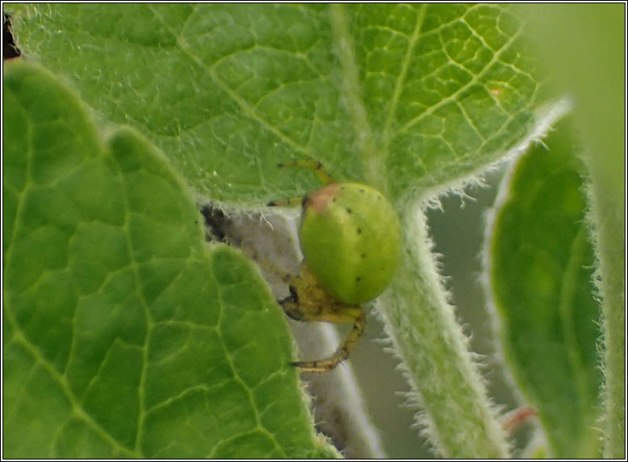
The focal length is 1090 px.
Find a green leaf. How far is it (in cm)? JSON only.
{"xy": [298, 86], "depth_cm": 4.3}
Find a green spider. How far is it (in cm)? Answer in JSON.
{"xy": [340, 256], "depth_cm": 4.5}
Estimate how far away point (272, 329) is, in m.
0.038
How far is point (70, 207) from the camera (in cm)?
3.5
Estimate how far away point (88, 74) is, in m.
0.042
